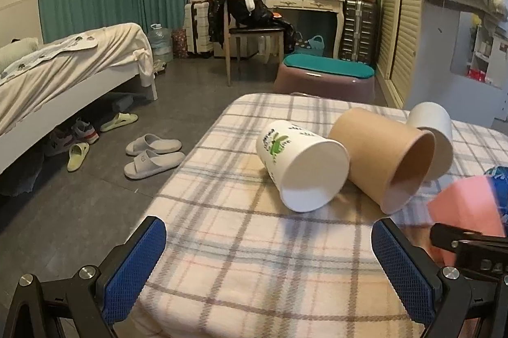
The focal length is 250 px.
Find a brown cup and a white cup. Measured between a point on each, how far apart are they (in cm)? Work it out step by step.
Brown cup: pixel (392, 154), depth: about 18.8 cm
White cup: pixel (308, 165), depth: about 21.1 cm
Offset in the image plane: about 6.8 cm
Depth offset = 21.1 - 18.8 = 2.3 cm
Distance = sqrt(offset in the image plane^2 + depth offset^2) = sqrt(6.8^2 + 2.3^2) = 7.2 cm
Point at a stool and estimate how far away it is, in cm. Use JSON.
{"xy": [301, 74], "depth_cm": 75.8}
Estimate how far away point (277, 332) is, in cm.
13.7
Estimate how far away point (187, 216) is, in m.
0.223
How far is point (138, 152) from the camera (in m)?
1.130
